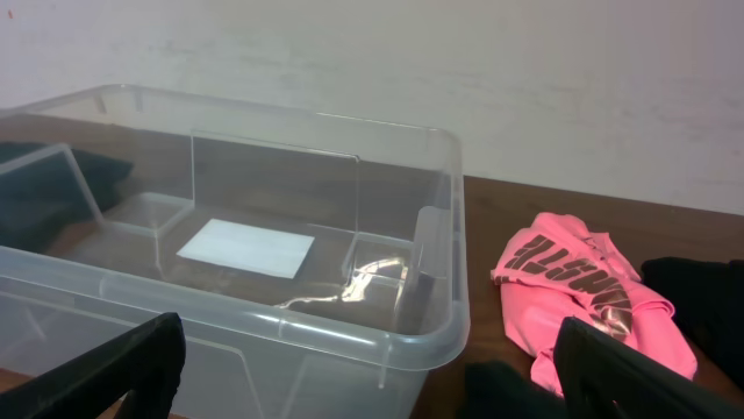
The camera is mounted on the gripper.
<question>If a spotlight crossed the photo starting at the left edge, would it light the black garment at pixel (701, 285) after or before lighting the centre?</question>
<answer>after</answer>
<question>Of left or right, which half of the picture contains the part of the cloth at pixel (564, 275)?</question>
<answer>right</answer>
